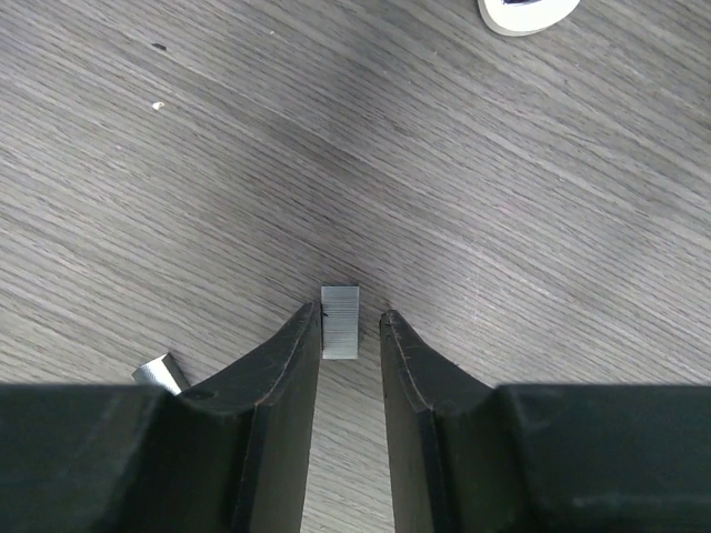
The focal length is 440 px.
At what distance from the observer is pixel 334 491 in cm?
16.6

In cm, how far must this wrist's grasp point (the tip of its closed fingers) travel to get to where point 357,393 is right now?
2.9

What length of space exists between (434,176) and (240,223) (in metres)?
0.07

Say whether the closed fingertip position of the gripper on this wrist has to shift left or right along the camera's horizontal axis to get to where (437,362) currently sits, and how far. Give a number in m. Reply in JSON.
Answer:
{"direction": "right", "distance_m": 0.021}

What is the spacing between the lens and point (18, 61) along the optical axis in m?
0.13

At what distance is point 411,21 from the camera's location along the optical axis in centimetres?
13.1

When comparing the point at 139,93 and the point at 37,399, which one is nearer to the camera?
the point at 37,399

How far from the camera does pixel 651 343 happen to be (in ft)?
0.51

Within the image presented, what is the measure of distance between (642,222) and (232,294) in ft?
0.46

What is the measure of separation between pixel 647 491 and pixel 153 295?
14.8 cm

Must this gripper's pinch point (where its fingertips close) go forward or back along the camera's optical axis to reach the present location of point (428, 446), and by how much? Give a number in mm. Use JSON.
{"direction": "back", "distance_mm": 94}

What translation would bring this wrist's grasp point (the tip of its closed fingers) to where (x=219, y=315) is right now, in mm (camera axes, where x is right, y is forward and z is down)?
(-45, 0, -1)

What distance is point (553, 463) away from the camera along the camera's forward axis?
0.03 metres

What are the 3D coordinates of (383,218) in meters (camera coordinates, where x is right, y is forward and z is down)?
(0.009, 0.143, -0.016)

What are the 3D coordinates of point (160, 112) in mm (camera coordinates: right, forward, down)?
(-62, 135, -48)

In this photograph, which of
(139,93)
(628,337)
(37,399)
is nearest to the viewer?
(37,399)

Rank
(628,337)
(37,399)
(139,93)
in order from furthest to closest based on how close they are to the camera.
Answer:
(628,337) > (139,93) > (37,399)

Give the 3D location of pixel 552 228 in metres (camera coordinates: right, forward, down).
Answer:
(0.065, 0.145, -0.013)

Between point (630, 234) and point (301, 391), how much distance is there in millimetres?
121

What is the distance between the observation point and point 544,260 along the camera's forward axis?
0.15 m

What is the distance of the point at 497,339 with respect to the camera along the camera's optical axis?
153 mm

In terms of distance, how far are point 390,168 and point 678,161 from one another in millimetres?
95

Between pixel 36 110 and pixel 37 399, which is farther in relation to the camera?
pixel 36 110

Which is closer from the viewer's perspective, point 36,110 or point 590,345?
point 36,110

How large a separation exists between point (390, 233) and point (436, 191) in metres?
0.02

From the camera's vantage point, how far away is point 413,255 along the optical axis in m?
0.15

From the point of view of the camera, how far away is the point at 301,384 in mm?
100
